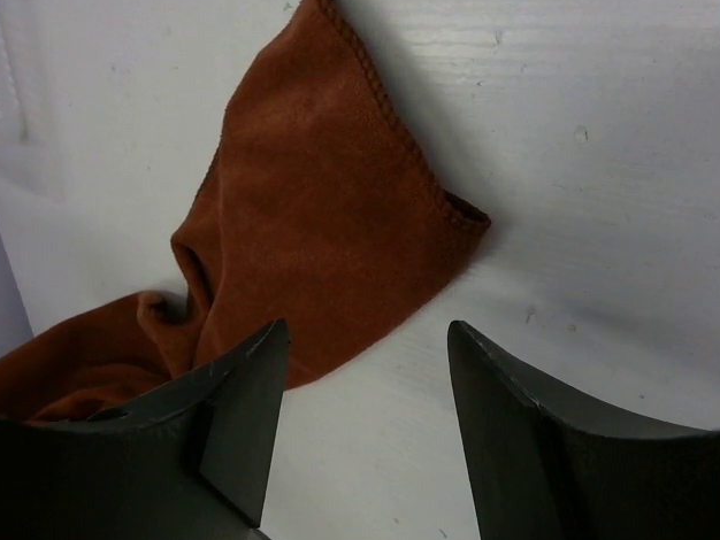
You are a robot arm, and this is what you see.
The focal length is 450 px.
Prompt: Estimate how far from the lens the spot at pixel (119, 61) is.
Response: 277 mm

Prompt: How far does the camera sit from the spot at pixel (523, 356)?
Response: 172 mm

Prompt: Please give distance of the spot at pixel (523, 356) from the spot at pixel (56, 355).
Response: 317 mm

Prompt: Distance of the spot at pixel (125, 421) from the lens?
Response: 68 mm

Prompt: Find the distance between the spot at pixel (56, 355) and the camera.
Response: 322 mm

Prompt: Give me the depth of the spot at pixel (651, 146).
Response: 126 mm

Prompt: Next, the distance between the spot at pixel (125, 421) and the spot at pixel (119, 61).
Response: 280 mm

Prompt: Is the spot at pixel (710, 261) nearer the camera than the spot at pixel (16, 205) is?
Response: yep

